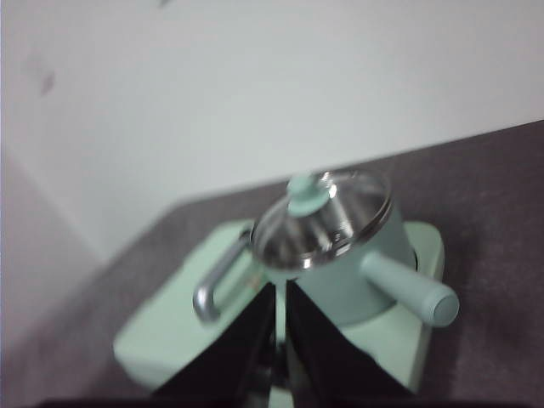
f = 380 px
does the tool need to go right to center on the small steamer located at (340, 254)
Yes.
how much further forward from fingertips to the small steamer located at (340, 254)
(in inches) Tell me briefly.
7.4 inches.
